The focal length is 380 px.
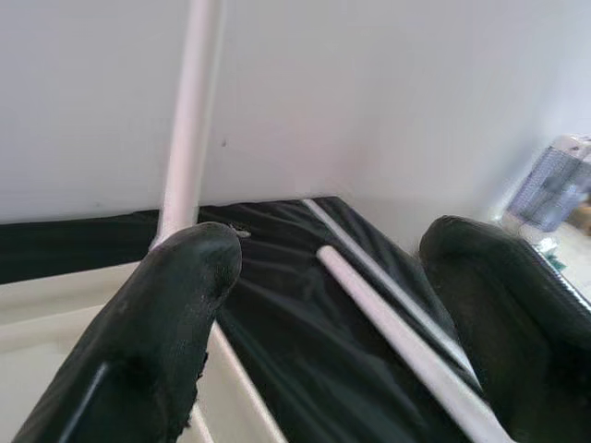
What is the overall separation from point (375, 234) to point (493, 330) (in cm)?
72.1

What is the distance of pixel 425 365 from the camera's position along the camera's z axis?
0.472 meters

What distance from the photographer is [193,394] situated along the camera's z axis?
3.02 inches

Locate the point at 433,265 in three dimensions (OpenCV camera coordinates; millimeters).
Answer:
(34, 11, 94)

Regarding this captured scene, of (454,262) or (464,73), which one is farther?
(464,73)

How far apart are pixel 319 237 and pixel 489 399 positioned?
636mm

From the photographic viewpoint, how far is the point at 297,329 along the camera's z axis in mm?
485

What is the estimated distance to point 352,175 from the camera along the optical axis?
0.785 m

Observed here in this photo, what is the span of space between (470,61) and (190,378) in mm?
874

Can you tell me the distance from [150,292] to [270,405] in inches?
14.07

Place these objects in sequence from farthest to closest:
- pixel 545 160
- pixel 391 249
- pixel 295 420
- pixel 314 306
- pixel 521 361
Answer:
pixel 545 160 → pixel 391 249 → pixel 314 306 → pixel 295 420 → pixel 521 361

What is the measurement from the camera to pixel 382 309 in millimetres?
543

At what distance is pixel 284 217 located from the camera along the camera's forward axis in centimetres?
73.3

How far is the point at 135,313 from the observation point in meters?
0.061

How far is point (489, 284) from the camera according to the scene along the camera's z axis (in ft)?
0.231

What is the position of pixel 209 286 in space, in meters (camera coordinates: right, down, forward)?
(-0.020, 0.015, 0.082)

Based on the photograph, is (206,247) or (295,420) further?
(295,420)

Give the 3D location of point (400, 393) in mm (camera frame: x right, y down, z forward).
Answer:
(118, 204, 440)

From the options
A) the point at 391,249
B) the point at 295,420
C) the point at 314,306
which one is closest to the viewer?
the point at 295,420

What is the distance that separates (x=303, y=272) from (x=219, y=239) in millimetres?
516

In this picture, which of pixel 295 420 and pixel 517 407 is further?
pixel 295 420

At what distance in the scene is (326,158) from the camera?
72.5 cm

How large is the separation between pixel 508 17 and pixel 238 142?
2.054 ft
